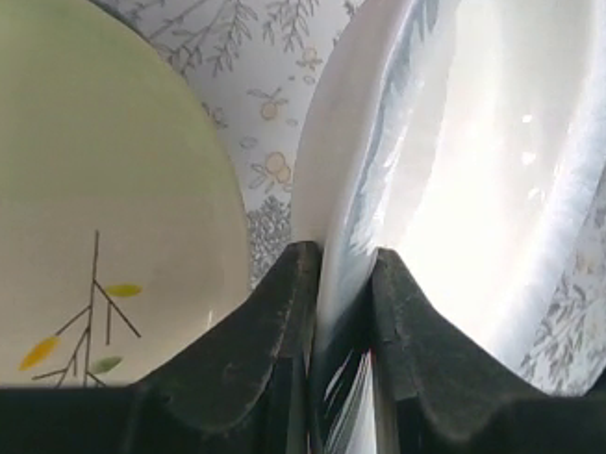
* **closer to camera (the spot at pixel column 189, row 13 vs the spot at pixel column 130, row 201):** the spot at pixel column 130, row 201
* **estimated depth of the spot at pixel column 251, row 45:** 30.8 centimetres
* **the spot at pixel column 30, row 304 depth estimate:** 22.4 centimetres
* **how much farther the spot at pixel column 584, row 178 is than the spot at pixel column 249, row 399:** 16.6 centimetres
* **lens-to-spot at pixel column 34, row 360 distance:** 22.9 centimetres
